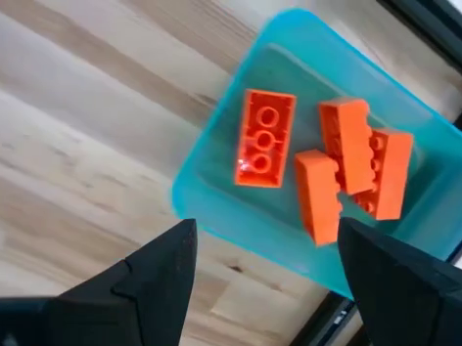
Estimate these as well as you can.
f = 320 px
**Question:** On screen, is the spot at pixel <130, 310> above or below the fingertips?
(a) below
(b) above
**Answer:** (a) below

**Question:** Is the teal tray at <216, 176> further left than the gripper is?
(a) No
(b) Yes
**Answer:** (b) Yes

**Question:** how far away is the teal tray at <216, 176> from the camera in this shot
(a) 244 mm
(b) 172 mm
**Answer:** (a) 244 mm

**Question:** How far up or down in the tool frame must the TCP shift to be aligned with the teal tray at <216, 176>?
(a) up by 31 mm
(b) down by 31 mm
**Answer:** (b) down by 31 mm

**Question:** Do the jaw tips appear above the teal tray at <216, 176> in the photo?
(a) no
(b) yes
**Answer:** (a) no

